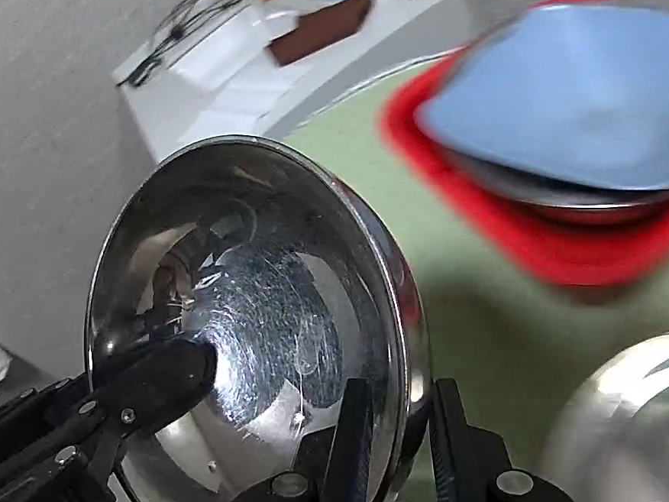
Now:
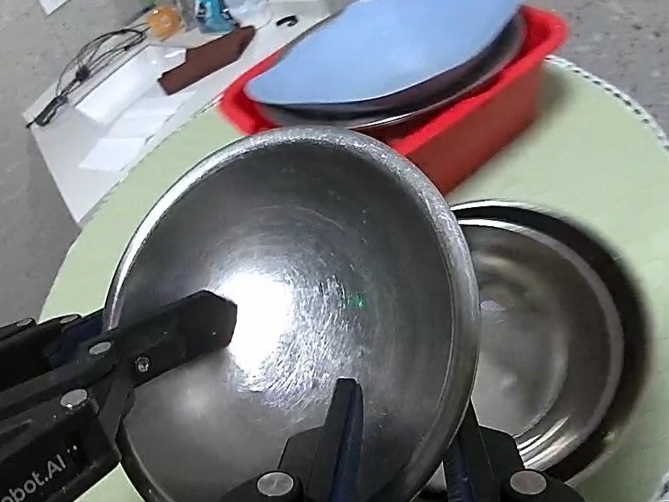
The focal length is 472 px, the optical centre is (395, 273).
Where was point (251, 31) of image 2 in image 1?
[368, 1]
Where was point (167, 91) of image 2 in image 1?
[279, 62]
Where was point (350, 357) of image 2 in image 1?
out of view
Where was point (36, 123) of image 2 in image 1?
[127, 83]
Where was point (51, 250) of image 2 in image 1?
hidden
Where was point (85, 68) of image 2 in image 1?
[180, 27]
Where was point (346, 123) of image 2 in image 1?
[570, 200]
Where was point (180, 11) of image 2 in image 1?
out of view
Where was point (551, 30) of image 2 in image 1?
out of view
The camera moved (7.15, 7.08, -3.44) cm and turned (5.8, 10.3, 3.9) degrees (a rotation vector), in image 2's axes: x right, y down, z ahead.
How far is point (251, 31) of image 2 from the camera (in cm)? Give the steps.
In image 1: (368, 1)
Lens distortion: too large to triangulate
Depth: about 86.0 cm
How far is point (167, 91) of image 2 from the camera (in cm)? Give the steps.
In image 1: (279, 62)
Lens distortion: too large to triangulate
Depth: about 81.8 cm
